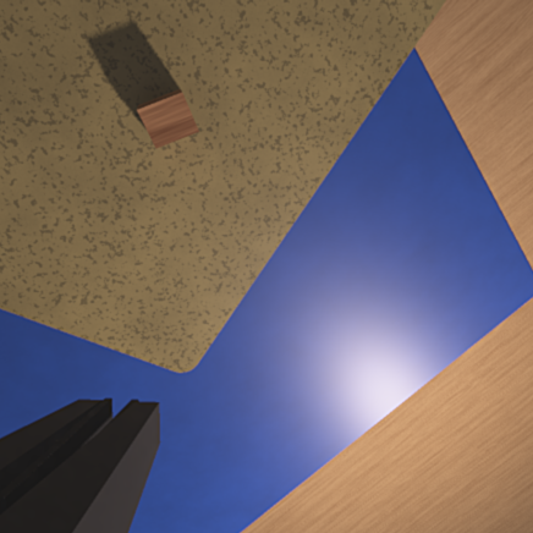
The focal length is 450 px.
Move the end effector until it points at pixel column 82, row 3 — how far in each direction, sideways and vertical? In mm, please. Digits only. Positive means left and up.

[95, 185]

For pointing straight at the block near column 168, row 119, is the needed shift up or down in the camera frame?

up

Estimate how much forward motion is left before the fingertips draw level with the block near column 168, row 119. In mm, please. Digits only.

210

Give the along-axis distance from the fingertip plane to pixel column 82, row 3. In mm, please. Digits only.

201

